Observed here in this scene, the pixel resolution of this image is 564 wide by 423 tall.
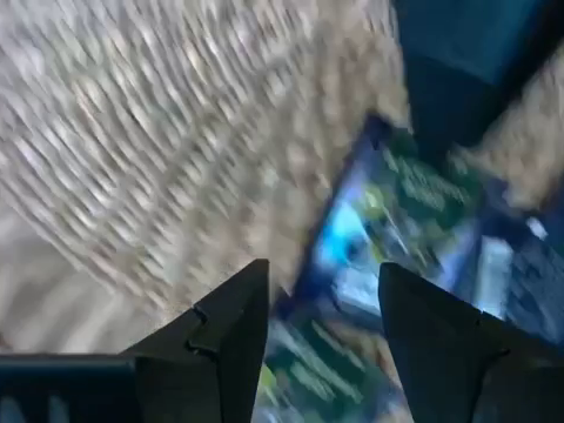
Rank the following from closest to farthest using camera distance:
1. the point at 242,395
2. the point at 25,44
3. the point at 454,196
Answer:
1. the point at 242,395
2. the point at 25,44
3. the point at 454,196

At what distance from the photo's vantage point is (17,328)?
12.6cm

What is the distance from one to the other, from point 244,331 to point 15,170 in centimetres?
10.1

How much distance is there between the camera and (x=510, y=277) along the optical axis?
15.5 cm

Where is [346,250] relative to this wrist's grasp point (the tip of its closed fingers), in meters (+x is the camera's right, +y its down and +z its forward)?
(0.009, -0.005, 0.032)

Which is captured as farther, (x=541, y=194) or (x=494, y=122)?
(x=541, y=194)

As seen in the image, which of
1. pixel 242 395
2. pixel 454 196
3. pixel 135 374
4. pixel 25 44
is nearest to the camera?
pixel 135 374

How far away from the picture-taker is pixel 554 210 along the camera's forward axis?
161 mm

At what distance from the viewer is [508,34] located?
0.086 m

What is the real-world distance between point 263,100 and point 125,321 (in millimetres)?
92

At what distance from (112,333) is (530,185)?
0.585 ft

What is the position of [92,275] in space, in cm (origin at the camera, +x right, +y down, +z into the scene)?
(-6.4, 2.2, 13.0)

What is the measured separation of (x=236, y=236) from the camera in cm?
13.9

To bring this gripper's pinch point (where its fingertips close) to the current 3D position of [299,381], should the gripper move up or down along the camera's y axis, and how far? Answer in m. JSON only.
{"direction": "down", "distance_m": 0.043}

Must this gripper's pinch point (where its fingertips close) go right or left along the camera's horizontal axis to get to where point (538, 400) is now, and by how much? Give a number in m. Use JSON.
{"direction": "right", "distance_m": 0.019}

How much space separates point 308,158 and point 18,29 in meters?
0.103

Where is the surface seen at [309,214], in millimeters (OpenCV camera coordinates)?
(10, 1, 143)

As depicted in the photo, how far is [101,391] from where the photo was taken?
0.035 m

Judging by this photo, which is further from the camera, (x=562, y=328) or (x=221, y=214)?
(x=562, y=328)

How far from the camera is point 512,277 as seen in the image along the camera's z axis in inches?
6.12

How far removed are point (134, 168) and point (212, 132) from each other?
29mm

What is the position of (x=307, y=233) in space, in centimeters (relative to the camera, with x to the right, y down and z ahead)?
(1.0, 0.8, 14.3)

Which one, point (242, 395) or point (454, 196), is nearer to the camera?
point (242, 395)

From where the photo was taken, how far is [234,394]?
0.218 ft

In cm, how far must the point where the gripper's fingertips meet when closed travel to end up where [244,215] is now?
4.5

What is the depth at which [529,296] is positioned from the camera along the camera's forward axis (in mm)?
158

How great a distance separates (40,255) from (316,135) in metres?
0.103
